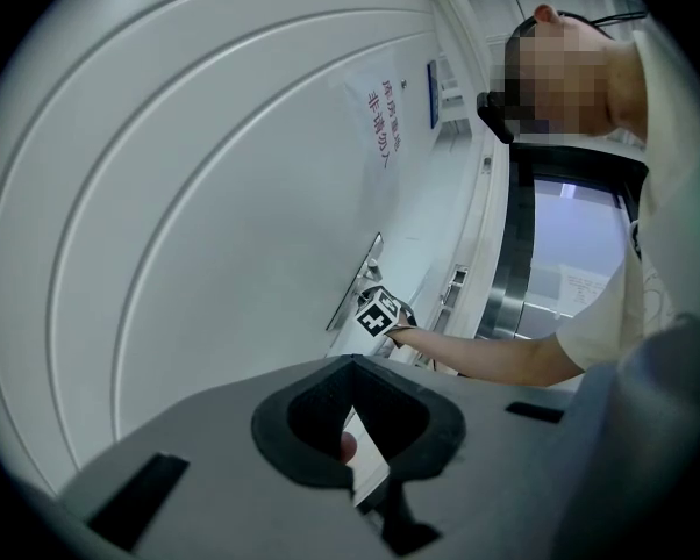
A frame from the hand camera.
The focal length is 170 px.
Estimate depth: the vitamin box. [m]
Not in view
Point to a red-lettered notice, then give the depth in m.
x=380, y=122, 0.307 meters
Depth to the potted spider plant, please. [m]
Not in the image
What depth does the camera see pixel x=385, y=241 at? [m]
0.608
